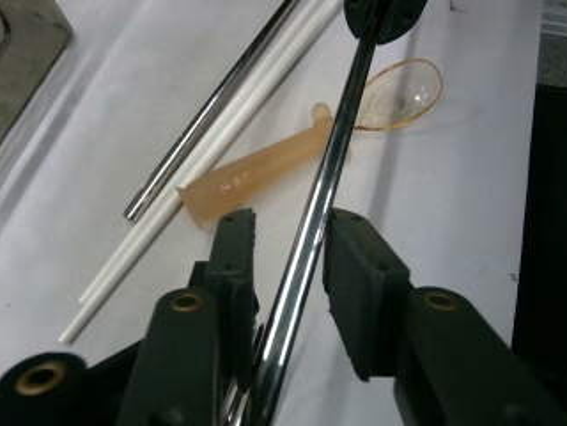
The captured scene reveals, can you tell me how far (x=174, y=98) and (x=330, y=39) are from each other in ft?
0.292

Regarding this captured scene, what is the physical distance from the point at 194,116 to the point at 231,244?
12.2cm

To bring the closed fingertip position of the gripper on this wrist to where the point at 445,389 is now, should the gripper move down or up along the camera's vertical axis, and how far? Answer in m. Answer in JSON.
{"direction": "down", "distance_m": 0.016}

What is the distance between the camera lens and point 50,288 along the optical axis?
0.523ft

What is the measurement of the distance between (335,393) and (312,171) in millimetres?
93

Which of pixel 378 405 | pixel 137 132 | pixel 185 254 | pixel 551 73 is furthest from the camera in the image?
pixel 551 73

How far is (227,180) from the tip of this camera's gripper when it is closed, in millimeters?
56

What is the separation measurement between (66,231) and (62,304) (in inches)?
1.30

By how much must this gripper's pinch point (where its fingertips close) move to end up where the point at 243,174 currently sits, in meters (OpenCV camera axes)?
(-0.019, -0.024, 0.047)

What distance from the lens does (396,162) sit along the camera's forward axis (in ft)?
0.592

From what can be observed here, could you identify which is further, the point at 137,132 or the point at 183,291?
the point at 137,132

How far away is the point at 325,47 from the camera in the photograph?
0.676 feet

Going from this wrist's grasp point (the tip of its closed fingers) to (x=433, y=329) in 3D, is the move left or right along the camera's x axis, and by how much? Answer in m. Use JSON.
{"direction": "right", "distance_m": 0.022}

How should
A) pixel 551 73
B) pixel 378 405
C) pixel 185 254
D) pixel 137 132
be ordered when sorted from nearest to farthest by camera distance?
pixel 378 405 < pixel 185 254 < pixel 137 132 < pixel 551 73

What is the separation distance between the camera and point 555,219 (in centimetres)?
22.8

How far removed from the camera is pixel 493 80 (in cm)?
19.7

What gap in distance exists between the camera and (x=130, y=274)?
6.38 inches

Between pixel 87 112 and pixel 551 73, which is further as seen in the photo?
pixel 551 73

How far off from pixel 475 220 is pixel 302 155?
80mm

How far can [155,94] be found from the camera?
0.642ft

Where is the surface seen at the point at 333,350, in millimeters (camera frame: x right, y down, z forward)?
(19, 54, 151)

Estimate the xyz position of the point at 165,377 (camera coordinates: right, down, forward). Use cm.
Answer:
(-1.6, 2.3, 5.2)

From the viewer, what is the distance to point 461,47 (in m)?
0.205

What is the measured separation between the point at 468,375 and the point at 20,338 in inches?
6.64

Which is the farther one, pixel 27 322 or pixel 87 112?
pixel 87 112

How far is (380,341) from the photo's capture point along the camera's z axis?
76 millimetres

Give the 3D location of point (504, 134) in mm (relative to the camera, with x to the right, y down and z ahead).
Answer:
(103, -37, 186)
